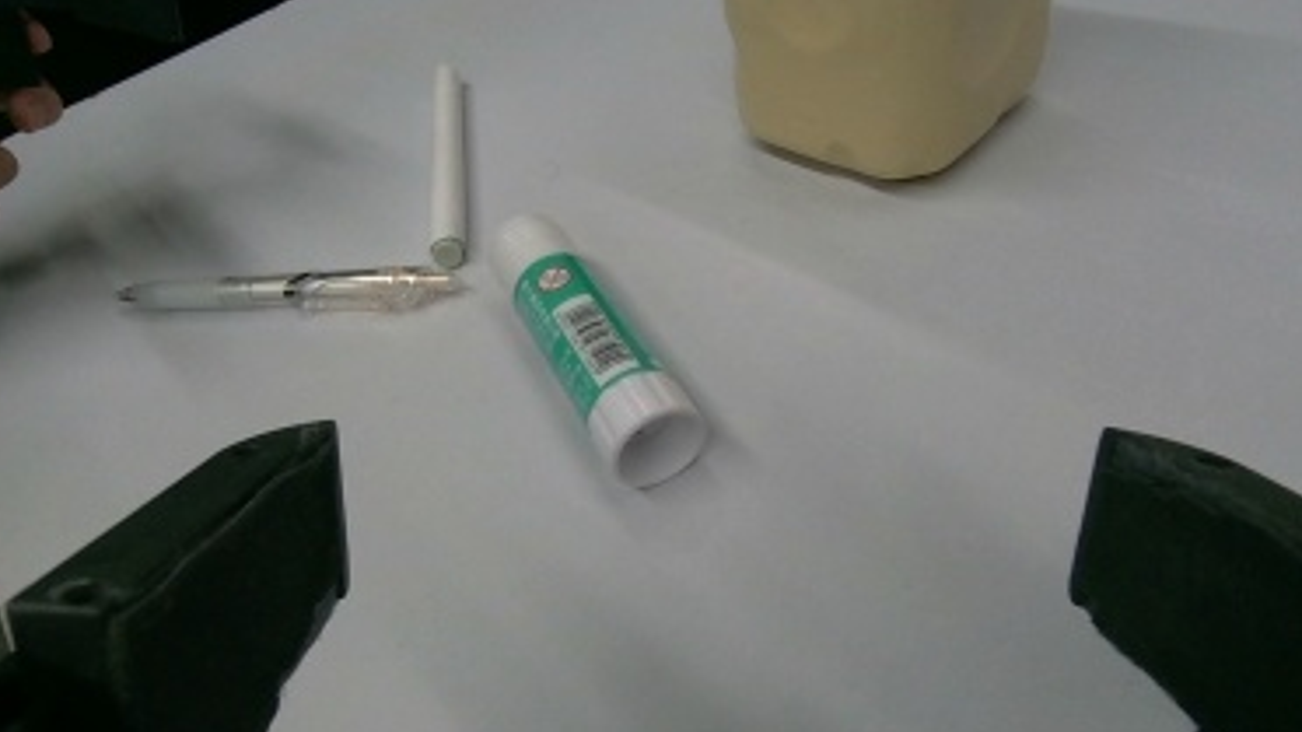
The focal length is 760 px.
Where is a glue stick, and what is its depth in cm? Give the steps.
Location: (638, 415)
Opposite edges: (557, 375), (624, 324)
Size in the image = √((624 − 557)² + (375 − 324)²) = 84 px
Real size ≈ 2.1 cm
Depth = focal length × real size ÷ size in the image = 760 × 2.1 ÷ 84 = 19.0 cm
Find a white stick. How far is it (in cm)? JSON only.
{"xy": [446, 222], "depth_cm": 27.1}
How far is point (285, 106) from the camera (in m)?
0.399
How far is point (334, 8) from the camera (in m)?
0.483
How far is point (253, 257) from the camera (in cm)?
30.6
